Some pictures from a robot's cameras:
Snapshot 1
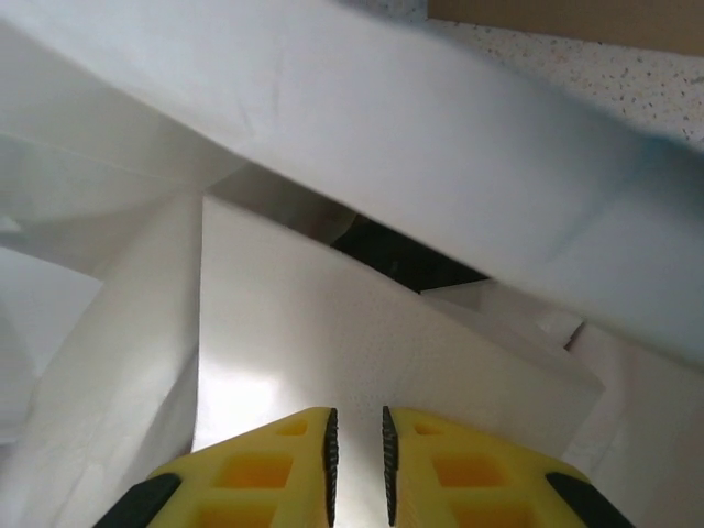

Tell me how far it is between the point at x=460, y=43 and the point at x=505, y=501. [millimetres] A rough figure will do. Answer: 273
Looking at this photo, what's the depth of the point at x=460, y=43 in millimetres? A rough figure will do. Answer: 265
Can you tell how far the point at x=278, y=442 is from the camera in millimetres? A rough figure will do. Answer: 73
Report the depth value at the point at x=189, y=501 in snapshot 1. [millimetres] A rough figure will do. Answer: 58
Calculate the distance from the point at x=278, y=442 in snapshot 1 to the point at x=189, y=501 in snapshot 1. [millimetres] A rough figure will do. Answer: 18
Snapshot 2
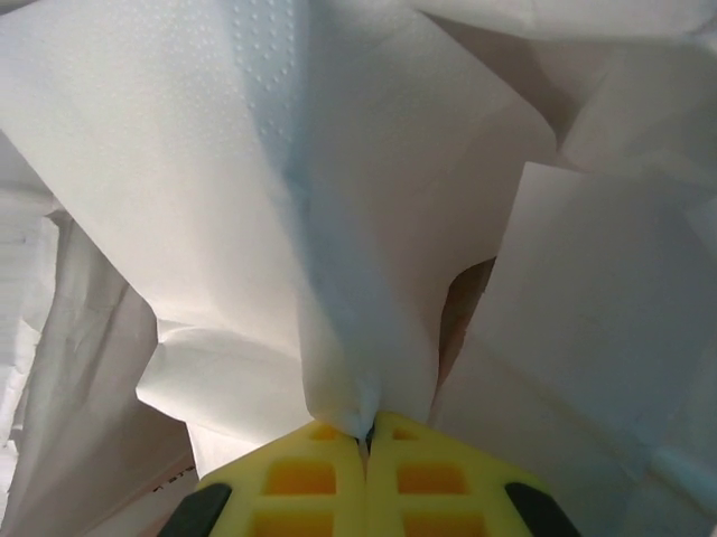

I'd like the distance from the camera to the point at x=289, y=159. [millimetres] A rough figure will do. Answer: 84
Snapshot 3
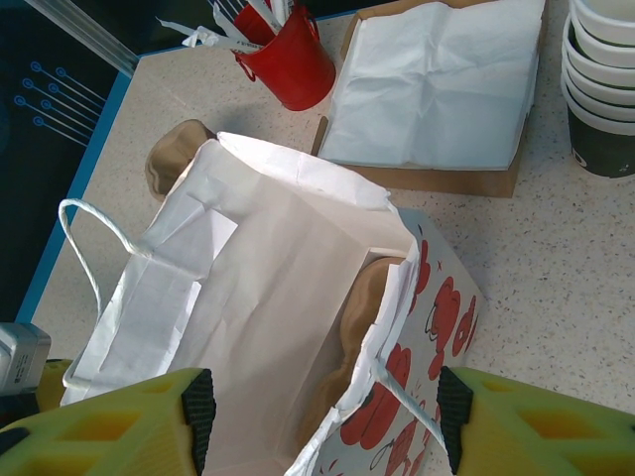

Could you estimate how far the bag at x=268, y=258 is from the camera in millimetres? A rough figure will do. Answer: 272
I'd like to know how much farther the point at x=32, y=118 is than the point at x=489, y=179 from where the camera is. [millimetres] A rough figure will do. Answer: 384
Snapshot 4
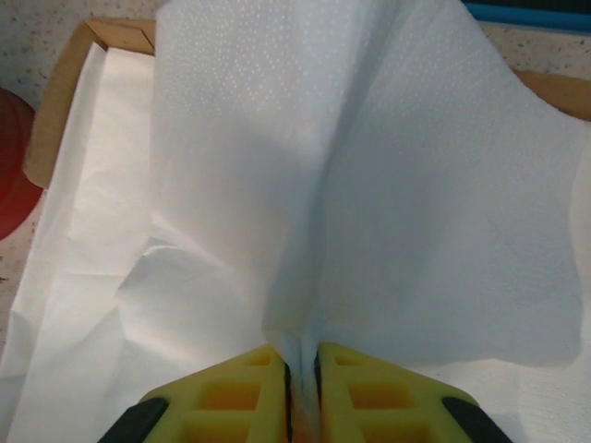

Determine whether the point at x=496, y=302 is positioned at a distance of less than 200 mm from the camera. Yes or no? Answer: yes
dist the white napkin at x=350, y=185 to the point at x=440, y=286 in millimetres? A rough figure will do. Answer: 46
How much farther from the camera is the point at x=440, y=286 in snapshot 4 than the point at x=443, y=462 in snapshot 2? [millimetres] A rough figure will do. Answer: 50
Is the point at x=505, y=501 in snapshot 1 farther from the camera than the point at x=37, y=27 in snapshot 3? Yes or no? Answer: no
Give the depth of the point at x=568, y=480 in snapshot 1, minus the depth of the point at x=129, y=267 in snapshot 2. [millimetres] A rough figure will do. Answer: -55
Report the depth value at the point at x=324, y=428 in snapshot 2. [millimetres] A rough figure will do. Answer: 82
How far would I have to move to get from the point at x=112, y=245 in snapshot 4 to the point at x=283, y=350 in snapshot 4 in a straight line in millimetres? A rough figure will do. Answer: 84
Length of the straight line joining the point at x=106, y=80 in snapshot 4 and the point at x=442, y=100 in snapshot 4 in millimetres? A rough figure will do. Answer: 123
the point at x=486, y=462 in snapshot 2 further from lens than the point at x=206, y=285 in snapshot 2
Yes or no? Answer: no
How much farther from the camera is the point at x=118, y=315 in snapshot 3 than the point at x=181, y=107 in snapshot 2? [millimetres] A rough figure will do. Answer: 118
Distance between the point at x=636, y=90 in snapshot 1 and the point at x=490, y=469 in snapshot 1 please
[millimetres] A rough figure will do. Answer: 266
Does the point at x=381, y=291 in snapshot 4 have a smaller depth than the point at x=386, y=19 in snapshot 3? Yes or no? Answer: yes
